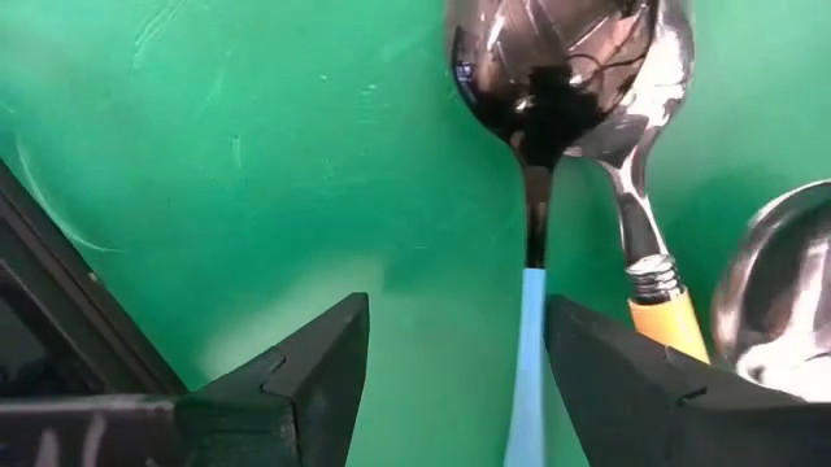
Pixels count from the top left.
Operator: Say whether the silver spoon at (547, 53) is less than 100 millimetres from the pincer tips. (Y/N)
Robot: Y
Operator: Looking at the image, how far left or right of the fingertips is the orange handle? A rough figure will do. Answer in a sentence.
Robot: To be in line with the orange handle, the fingertips should slide 42 millimetres right.
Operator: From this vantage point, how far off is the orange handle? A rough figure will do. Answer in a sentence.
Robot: The range from the camera to the orange handle is 87 millimetres.
